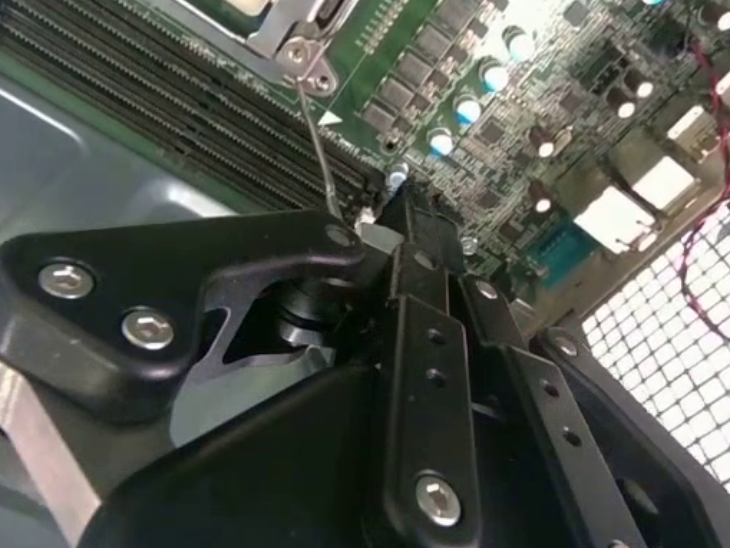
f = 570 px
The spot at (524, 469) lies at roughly 8.0 cm from the camera.
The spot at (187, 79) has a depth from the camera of 19.3 cm.
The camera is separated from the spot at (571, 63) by 18.3 cm.
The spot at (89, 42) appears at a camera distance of 18.7 cm.
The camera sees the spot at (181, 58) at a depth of 18.9 cm.
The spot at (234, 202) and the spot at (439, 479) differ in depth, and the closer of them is the spot at (439, 479).
